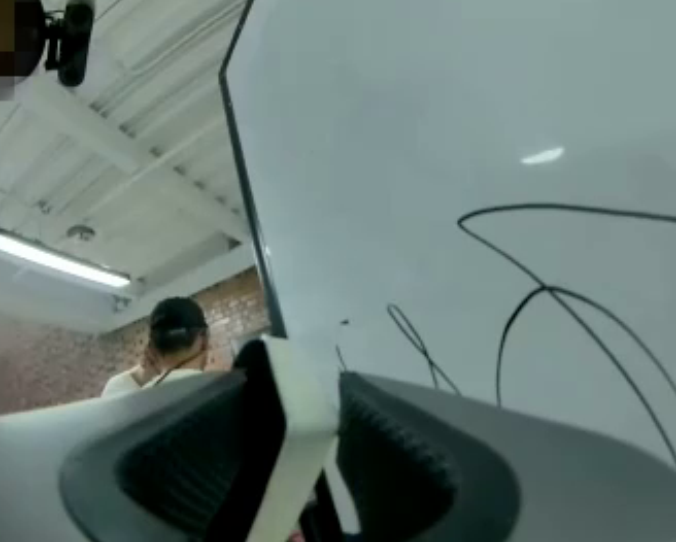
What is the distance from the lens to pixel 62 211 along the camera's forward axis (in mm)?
1822

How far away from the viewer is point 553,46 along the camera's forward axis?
3.55 inches

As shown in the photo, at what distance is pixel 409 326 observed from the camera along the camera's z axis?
0.161 m

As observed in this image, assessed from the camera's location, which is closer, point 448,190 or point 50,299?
point 448,190

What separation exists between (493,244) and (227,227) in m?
2.673

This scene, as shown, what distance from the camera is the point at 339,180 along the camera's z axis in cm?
19.8

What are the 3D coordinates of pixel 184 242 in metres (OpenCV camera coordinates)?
(-1.507, -0.252, 2.806)

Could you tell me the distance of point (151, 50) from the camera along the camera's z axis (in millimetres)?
1157

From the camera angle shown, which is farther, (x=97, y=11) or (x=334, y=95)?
(x=97, y=11)

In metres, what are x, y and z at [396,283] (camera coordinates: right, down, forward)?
(0.031, 0.007, 0.166)

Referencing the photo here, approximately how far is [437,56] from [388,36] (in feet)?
0.146

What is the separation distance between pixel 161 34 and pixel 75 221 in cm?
171.8

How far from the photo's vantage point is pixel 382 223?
0.171 metres

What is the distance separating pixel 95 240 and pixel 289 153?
2.914 m

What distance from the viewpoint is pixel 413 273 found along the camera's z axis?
15.7cm

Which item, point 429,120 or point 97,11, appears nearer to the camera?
point 429,120

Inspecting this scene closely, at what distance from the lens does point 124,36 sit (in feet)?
3.364

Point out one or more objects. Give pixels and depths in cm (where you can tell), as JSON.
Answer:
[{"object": "whiteboard", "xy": [586, 17]}, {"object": "eraser", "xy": [293, 454], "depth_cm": 9.4}]
